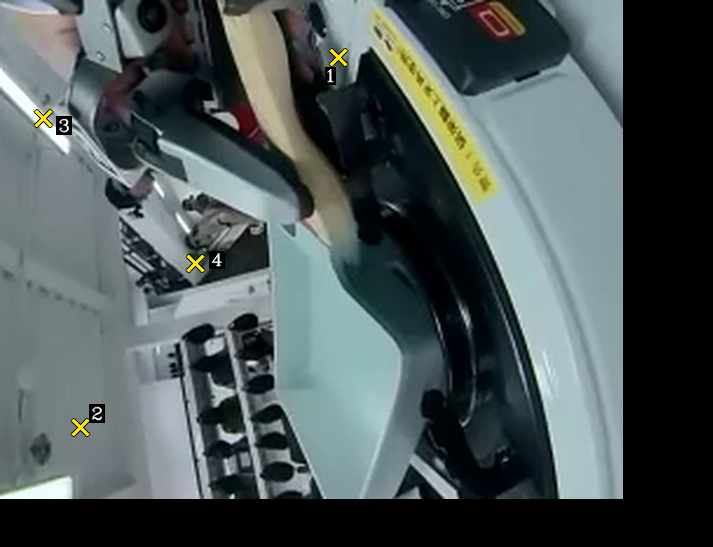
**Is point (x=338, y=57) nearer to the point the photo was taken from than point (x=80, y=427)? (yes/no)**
Yes

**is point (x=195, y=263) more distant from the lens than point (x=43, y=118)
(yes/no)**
Yes

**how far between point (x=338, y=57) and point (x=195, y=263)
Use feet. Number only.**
20.7

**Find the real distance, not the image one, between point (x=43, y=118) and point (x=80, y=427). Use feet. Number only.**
9.3

